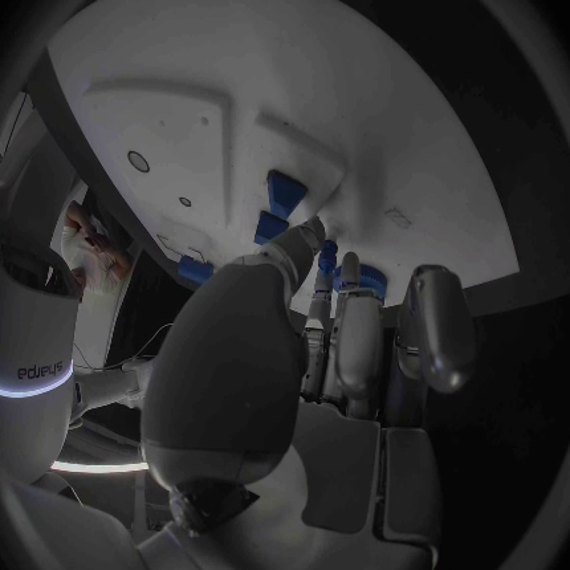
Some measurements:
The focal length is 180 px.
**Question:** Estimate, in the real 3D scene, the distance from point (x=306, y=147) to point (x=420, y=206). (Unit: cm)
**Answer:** Around 7.7 centimetres

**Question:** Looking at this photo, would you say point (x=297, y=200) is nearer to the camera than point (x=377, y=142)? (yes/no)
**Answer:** No

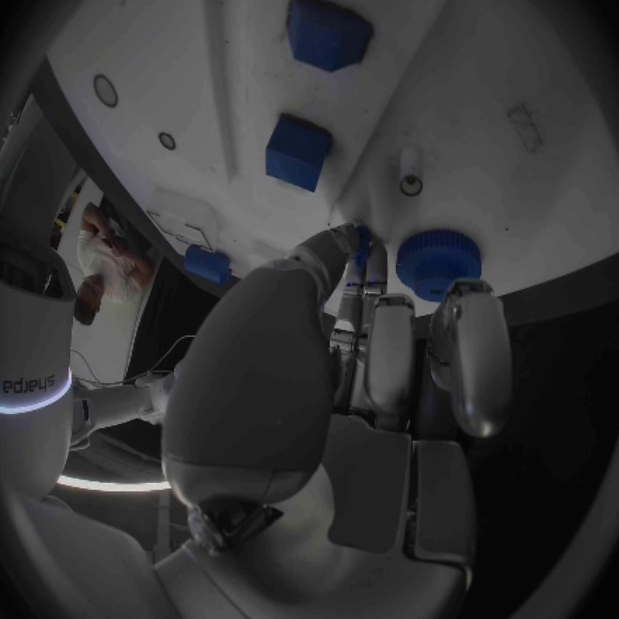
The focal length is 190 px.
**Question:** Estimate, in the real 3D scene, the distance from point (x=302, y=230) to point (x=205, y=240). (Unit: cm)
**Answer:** Around 9.8 centimetres

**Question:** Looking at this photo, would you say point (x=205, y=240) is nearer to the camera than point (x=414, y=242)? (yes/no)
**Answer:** No

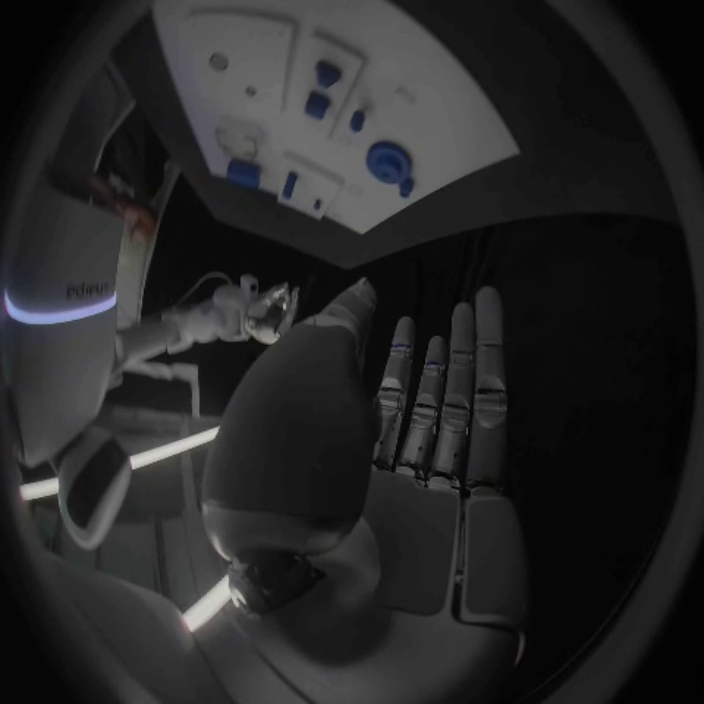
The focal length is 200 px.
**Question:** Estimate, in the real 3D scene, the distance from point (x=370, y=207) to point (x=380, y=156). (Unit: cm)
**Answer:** Around 14.4 centimetres

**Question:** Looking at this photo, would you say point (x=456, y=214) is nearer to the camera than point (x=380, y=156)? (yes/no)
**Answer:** No

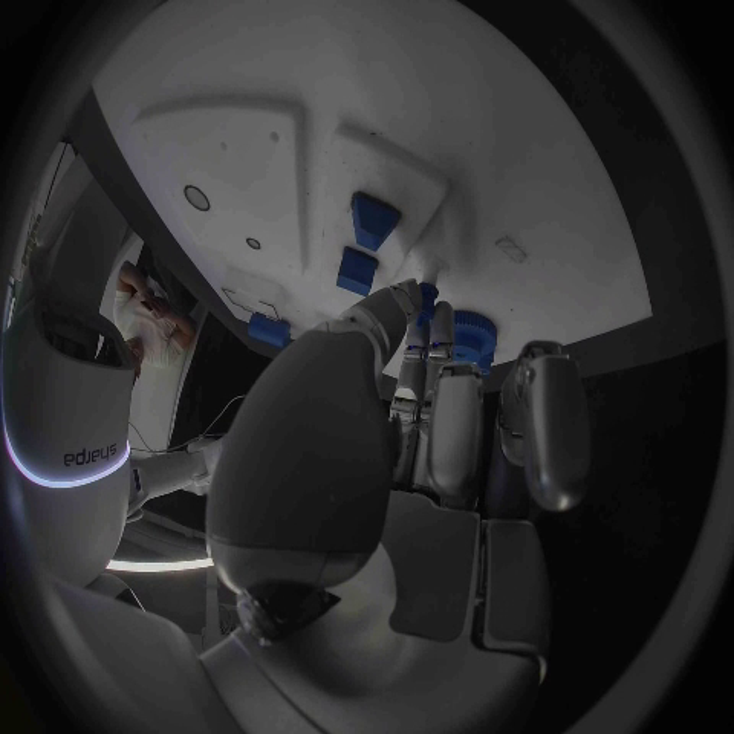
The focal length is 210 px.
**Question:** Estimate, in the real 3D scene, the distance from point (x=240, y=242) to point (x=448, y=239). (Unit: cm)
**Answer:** Around 15.4 centimetres

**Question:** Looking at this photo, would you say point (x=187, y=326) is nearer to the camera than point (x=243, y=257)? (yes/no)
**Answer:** No

